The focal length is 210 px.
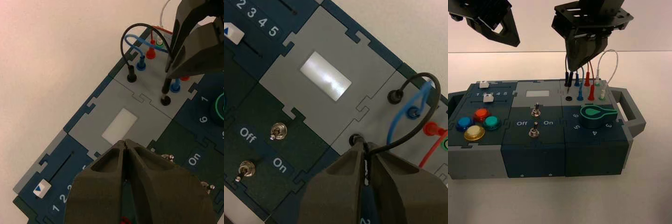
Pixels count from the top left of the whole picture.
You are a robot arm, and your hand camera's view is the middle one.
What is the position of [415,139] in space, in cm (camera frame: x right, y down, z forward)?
(7.8, 2.7, 19.9)

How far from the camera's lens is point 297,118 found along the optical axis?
0.22 metres

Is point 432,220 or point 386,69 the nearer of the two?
point 432,220

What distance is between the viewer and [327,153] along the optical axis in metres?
0.21

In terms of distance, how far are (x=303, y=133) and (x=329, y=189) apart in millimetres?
145

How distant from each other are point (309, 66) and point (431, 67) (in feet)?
0.55

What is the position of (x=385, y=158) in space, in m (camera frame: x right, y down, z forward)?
(0.025, 0.024, 0.104)

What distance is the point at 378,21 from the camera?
0.940 feet

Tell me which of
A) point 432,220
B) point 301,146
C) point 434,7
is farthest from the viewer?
point 434,7

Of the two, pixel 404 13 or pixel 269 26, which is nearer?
pixel 269 26

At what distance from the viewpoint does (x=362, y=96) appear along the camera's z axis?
207 mm

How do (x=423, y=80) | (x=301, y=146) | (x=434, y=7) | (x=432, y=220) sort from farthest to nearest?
(x=434, y=7) → (x=301, y=146) → (x=423, y=80) → (x=432, y=220)

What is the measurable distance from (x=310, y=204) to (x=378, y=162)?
42 mm

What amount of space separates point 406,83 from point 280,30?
137 millimetres

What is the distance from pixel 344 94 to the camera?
0.690 feet

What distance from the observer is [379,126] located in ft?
0.67

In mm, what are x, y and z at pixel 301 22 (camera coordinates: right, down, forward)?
(-35, -90, 215)

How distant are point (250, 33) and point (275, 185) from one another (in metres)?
0.16

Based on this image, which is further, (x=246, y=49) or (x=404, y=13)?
(x=404, y=13)

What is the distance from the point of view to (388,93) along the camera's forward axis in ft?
0.66

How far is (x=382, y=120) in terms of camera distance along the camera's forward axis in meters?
0.20

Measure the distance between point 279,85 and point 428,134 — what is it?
0.511ft

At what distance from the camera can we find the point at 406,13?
0.918ft
